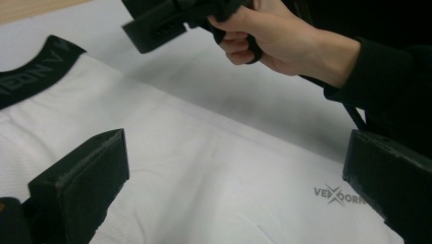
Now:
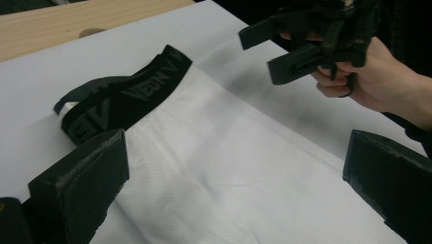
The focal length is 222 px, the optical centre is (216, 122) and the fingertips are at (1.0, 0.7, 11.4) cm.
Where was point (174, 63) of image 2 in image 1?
[60, 54]
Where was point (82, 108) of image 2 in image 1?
out of view
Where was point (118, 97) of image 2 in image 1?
out of view
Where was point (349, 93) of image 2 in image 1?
[256, 58]
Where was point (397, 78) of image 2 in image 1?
[291, 34]
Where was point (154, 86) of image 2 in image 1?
[27, 79]
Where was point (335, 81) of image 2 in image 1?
[236, 46]
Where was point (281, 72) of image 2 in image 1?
[141, 38]
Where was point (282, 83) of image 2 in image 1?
[148, 51]
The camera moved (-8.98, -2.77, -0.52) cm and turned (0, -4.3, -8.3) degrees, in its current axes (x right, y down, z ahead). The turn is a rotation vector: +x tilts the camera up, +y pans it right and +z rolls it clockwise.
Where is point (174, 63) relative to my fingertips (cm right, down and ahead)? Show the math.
In image 1: (60, 54)
Lens distortion: small
Without the rotation = (60, 54) rotated by (0, 4.3, 8.3) degrees = (94, 37)
Parallax in x = 94 - 174 = -80 px
Pixels from centre = 94 - 216 = -122 px
Depth = (focal length · move right - pixels from centre · move ahead) / parallax = (222 · (-8.98) - (-122) · (-0.52)) / (-80) = (-1993.56 - 63.44) / (-80) = -2057 / (-80) = 25.7 cm
Right of the camera = (x - centre x) · depth / focal length = (174 - 216) · 25.7 / 222 = -4.9 cm
Down from the camera = (y - centre y) · depth / focal length = (63 - 122) · 25.7 / 222 = -6.8 cm
From the fingertips = (right, down, depth) - fingertips = (-4.9, -6.8, 25.7) - (1.0, 0.7, 11.4) = (-5.9, -7.5, 14.3) cm
Is that point where the fingertips would close? no
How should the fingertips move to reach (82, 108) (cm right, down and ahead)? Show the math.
In image 1: out of view, so can't triangulate
Depth by eye ≈ 15.7 cm
Right of the camera = (x - centre x) · depth / focal length = (82 - 216) · 15.7 / 222 = -9.5 cm
Down from the camera = (y - centre y) · depth / focal length = (108 - 122) · 15.7 / 222 = -1.0 cm
From the fingertips = (right, down, depth) - fingertips = (-9.5, -1.0, 15.7) - (1.0, 0.7, 11.4) = (-10.5, -1.7, 4.3) cm
Is that point where the fingertips would close? no
